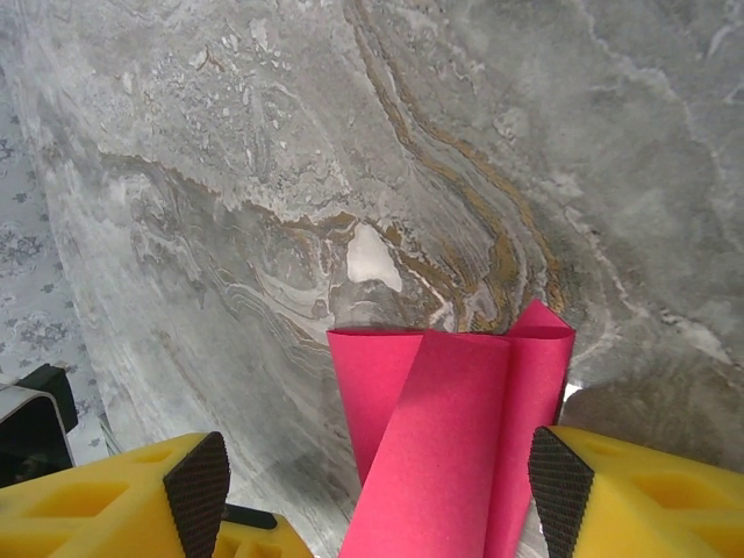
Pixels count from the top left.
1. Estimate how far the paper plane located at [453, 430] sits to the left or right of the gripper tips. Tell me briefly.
Approximately 1.7 centimeters right.
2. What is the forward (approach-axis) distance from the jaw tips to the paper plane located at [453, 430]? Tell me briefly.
Approximately 0.9 centimeters.
